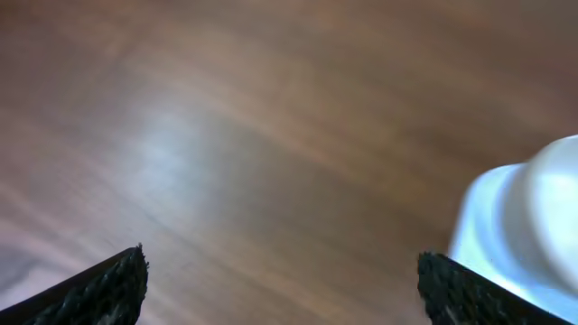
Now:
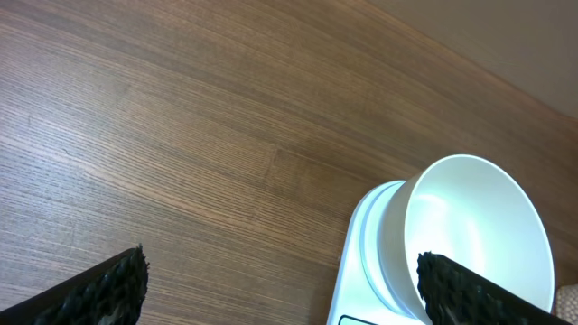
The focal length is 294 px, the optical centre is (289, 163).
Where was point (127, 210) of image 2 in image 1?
[287, 165]
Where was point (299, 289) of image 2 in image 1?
[415, 247]
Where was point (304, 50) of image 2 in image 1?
[423, 54]
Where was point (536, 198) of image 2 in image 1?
out of view
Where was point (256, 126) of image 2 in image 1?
[383, 113]
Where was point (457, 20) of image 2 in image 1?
out of view
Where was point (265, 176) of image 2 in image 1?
[389, 153]
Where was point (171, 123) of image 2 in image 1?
[318, 105]
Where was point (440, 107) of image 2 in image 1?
[558, 110]
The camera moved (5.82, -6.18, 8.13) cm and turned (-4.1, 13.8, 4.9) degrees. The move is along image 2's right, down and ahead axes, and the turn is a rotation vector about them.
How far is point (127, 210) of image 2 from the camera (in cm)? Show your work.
Match in image 1: (287, 165)
Lens distortion: small
With the camera's turn undone = (287, 165) rotated by (4.1, -13.8, -4.9) degrees = (214, 147)
Shift in x = 214 − 127 = 87 px
Pixels from centre = 214 − 289 = -75 px
Depth = (focal length × move right − pixels from centre × move ahead) ÷ shift = (294 × 5.82 − (-75) × 8.13) ÷ 87 = (1711.08 − (-609.75)) ÷ 87 = 2320.83 ÷ 87 = 26.7 cm
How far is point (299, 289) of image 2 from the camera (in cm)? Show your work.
Match in image 1: (415, 247)
Lens distortion: small
With the camera's turn undone = (415, 247) rotated by (4.1, -13.8, -4.9) degrees = (342, 212)
Shift in y = 212 − 289 = -77 px
Pixels from centre = 212 − 163 = 49 px
Depth = (focal length × move down − pixels from centre × move ahead) ÷ shift = (294 × (-6.18) − 49 × 8.13) ÷ (-77) = (-1816.92 − 398.37) ÷ (-77) = -2215.29 ÷ (-77) = 28.8 cm
